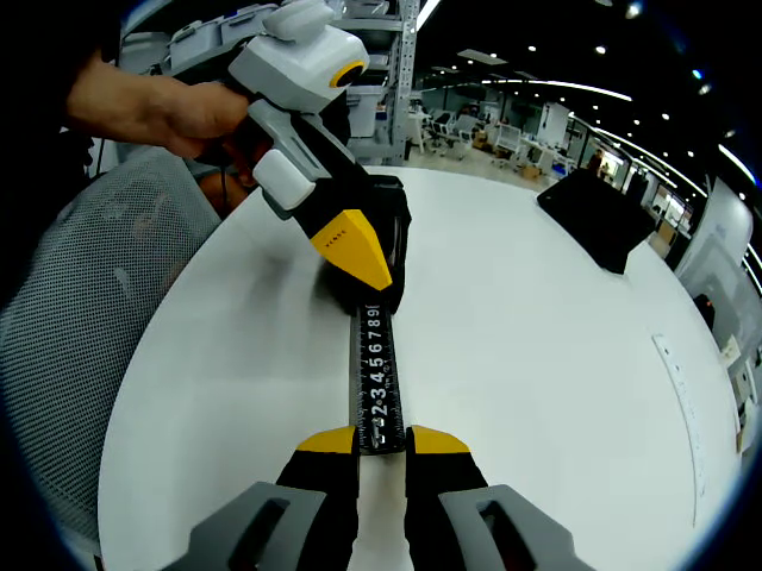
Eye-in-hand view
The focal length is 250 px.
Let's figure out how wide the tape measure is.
2.2 cm.

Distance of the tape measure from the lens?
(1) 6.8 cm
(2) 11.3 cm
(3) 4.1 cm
(2) 11.3 cm

